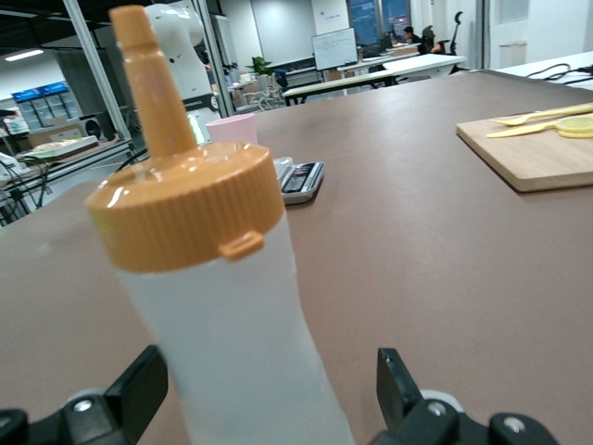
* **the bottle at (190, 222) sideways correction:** left 1.3cm
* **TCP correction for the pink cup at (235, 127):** left 7.6cm, up 15.7cm
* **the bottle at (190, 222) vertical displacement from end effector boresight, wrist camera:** up 7.0cm
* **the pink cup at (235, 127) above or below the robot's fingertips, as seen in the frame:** above
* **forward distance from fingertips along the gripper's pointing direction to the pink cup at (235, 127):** 37.3cm
